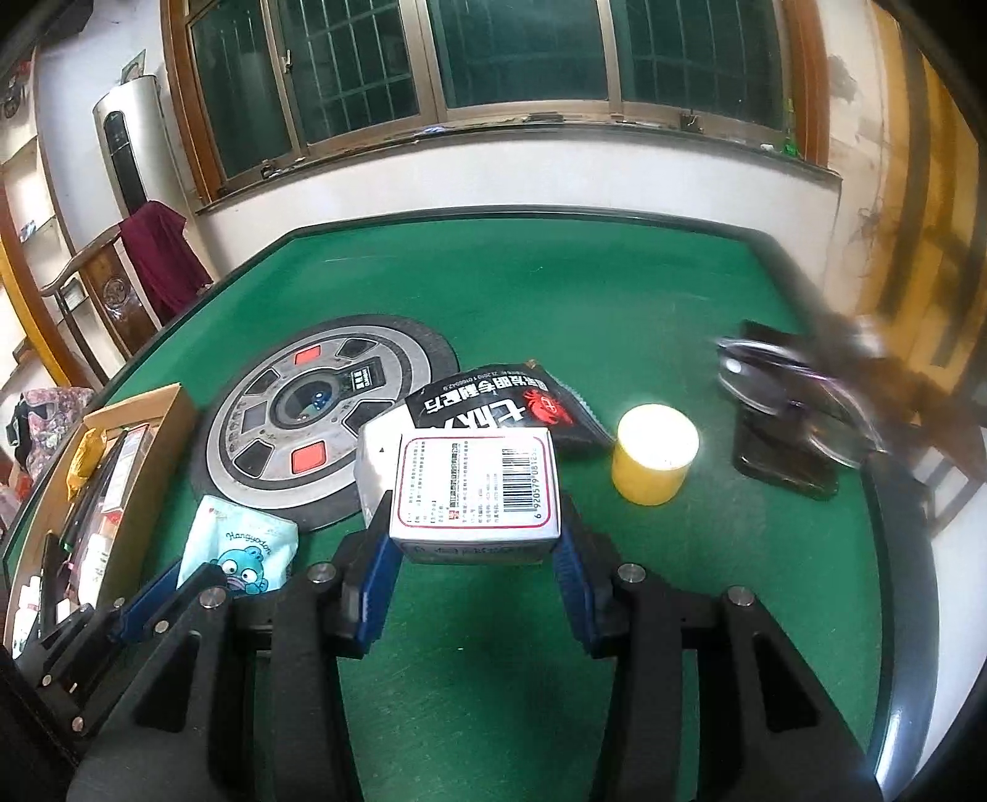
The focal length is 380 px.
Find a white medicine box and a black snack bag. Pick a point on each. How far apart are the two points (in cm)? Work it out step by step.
White medicine box: pixel (478, 487), depth: about 10.1 cm
Black snack bag: pixel (511, 406), depth: about 17.2 cm
Gap across the image: about 2.7 cm
Depth gap = 17.2 - 10.1 = 7.1 cm
Distance = sqrt(gap across the image^2 + depth gap^2) = sqrt(2.7^2 + 7.1^2) = 7.6 cm
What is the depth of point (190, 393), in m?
0.30
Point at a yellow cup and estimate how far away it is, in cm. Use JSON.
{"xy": [653, 456], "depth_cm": 15.2}
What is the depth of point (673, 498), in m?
0.17
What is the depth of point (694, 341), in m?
0.25
